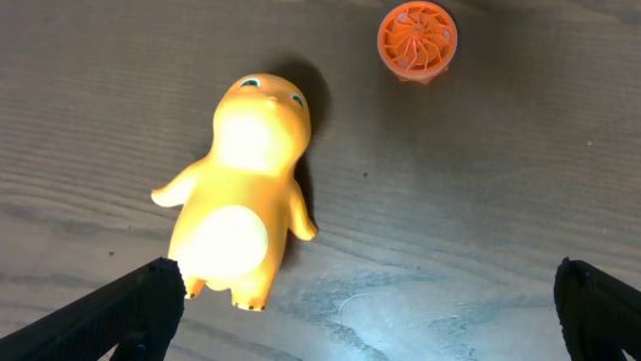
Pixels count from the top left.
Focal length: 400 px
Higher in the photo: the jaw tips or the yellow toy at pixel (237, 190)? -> the yellow toy at pixel (237, 190)
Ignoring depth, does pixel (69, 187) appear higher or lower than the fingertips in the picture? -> higher
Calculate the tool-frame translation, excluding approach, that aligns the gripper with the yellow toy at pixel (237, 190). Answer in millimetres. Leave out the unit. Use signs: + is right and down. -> [-72, 53]
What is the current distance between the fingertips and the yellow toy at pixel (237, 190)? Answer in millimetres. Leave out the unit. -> 150
